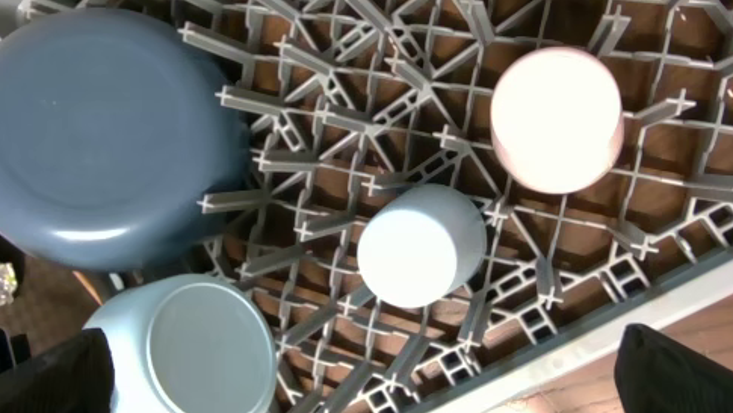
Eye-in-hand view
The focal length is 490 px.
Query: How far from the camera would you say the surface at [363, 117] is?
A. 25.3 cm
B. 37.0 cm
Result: B. 37.0 cm
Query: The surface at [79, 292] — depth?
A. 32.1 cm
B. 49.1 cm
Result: B. 49.1 cm
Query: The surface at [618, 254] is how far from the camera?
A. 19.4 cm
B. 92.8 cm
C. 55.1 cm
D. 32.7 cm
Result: D. 32.7 cm
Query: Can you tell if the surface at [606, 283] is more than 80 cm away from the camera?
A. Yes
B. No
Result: B. No
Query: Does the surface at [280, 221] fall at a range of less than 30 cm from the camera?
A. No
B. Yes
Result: A. No
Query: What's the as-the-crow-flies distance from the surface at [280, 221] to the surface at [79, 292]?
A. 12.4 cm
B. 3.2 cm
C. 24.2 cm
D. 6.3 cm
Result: C. 24.2 cm
